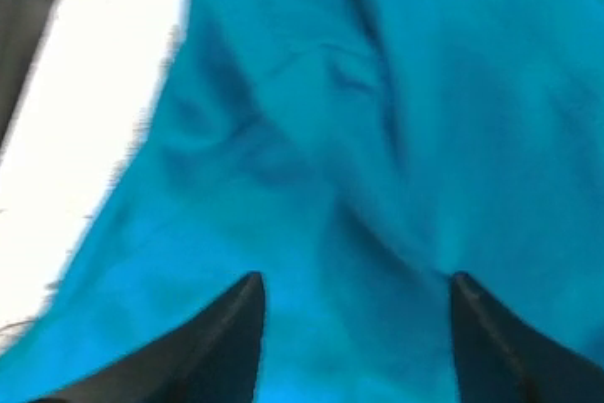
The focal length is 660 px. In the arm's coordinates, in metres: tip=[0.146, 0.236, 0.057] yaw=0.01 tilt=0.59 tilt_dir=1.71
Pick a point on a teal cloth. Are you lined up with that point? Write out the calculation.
Teal cloth: at (552, 42)
Going straight down, the gripper lands at: (368, 231)
Gap right in the picture ≈ 0.047 m
Gap up in the picture ≈ 0.052 m
Picture right, in the arm's axes = (cos(yaw), sin(yaw)) = (cos(0.01), sin(0.01)) = (1.000, 0.010)
Picture up, in the arm's axes = (-sin(yaw), cos(yaw)) = (-0.010, 1.000)
Move = gap right * picture right + gap up * picture up = 0.047 * (1.000, 0.010) + 0.052 * (-0.010, 1.000) = (0.046, 0.052) m
Goal = tip + move = (0.146, 0.236) + (0.046, 0.052) = (0.192, 0.288) m
Length of the move = sqrt(0.046^2 + 0.052^2) = 0.069 m
Lined up (within 0.02 m)? 0.069 >= 0.02, so no
